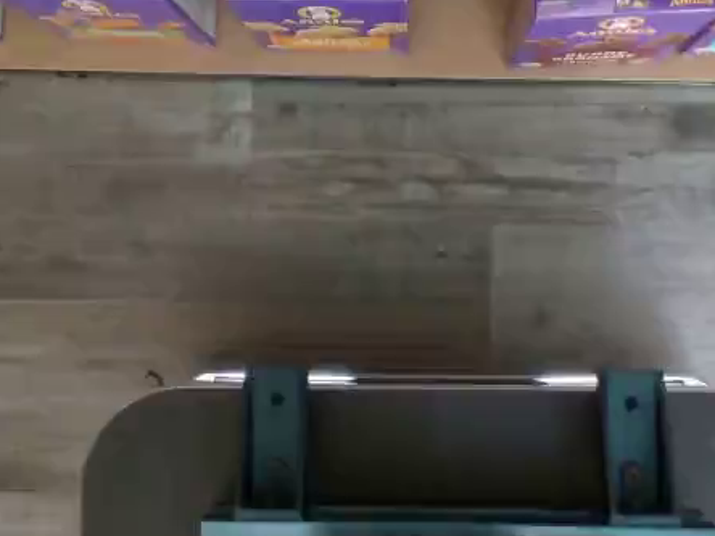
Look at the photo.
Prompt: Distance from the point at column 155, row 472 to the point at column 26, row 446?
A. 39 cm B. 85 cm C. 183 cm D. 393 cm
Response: A. 39 cm

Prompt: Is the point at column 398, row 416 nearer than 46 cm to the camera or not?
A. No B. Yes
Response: A. No

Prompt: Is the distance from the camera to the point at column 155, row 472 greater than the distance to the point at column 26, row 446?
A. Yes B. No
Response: B. No

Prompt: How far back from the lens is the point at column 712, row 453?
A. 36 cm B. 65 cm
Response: B. 65 cm

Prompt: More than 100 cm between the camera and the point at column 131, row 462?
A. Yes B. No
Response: B. No

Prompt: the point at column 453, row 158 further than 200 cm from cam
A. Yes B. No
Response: B. No

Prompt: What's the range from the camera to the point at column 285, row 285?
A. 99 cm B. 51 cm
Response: A. 99 cm

